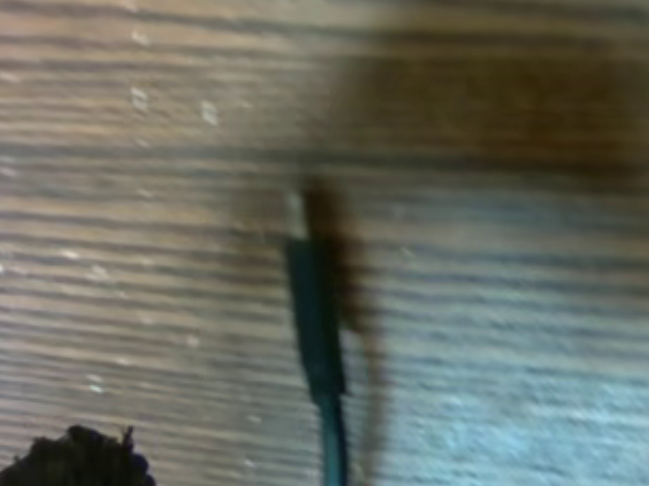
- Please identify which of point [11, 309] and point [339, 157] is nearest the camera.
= point [339, 157]
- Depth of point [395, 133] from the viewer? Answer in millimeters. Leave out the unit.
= 112
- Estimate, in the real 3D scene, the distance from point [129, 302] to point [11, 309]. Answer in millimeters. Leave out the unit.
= 26
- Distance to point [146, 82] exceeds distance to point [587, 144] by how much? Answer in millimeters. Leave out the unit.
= 23
